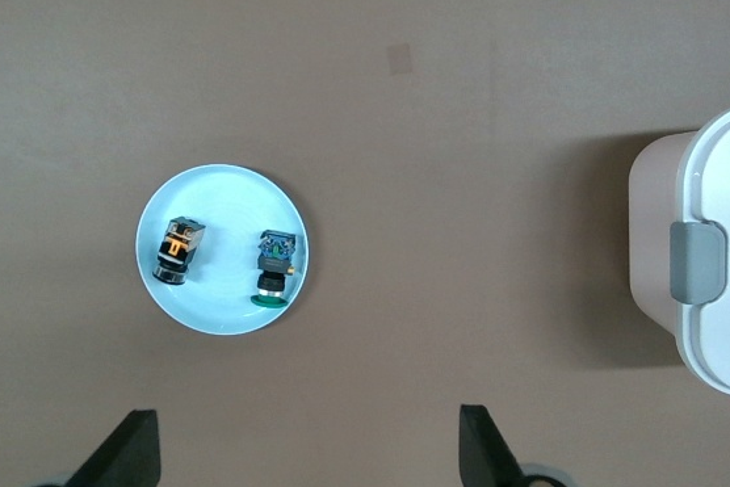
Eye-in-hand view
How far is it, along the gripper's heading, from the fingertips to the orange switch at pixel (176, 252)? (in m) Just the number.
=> 0.358
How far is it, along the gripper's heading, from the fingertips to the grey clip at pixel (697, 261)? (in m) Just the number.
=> 0.222
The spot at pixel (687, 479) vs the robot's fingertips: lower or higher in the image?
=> lower
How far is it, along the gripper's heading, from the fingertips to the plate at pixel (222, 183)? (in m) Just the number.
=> 0.387
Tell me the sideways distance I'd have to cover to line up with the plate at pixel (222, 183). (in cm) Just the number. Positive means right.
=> -12.0
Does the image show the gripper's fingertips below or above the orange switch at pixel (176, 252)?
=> below
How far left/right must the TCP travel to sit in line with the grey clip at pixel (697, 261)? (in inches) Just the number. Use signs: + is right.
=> +11.0
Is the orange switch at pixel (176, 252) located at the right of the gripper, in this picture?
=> no
